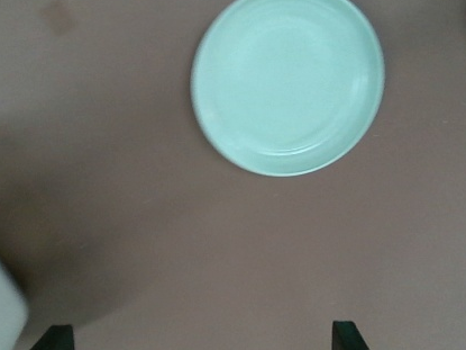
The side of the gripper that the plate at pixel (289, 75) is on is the right.
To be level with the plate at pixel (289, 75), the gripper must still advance 313mm.
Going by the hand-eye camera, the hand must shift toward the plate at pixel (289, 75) up.
